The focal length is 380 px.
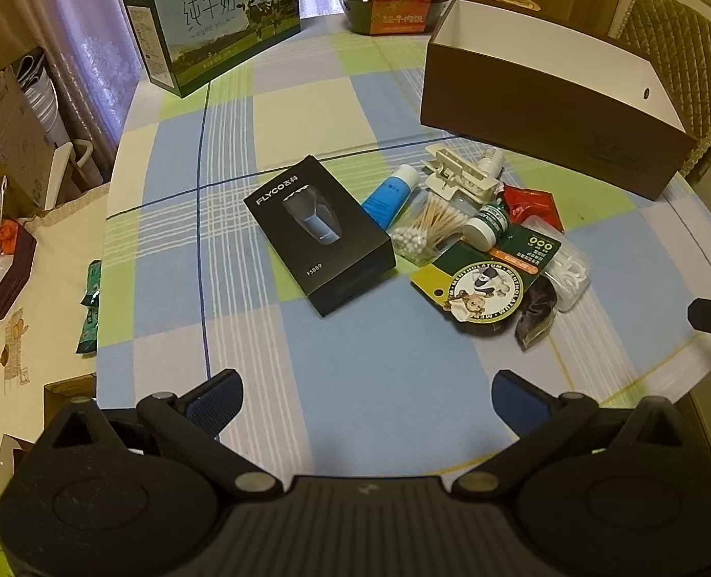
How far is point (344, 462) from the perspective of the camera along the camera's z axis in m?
0.264

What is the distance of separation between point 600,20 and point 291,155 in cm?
107.6

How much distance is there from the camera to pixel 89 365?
0.575 meters

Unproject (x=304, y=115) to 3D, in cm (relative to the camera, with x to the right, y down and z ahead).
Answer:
(-6.9, -22.8, 46.7)

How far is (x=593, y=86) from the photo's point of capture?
493mm

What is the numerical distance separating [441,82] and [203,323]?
361 millimetres

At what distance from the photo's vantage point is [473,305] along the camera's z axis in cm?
29.5

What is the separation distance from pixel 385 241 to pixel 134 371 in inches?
9.91

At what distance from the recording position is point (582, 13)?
0.725 m

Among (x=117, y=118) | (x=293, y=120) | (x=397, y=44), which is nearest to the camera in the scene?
(x=293, y=120)

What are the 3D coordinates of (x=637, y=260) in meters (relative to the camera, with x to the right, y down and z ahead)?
(0.316, -0.031, 0.344)

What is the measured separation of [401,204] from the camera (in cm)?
36.8

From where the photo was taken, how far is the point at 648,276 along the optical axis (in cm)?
33.2

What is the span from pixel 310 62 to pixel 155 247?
39.1 cm

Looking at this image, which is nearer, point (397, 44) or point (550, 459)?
point (550, 459)

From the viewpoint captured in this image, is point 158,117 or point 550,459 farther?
point 158,117

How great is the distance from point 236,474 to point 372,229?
255mm

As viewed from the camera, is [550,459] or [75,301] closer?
[550,459]

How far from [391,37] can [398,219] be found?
44.2 cm

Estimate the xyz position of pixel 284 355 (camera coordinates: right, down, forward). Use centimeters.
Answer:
(-5.8, 5.5, 30.9)

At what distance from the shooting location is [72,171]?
3.559 ft

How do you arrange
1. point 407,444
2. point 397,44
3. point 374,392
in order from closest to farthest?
point 407,444
point 374,392
point 397,44

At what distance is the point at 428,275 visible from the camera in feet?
1.083
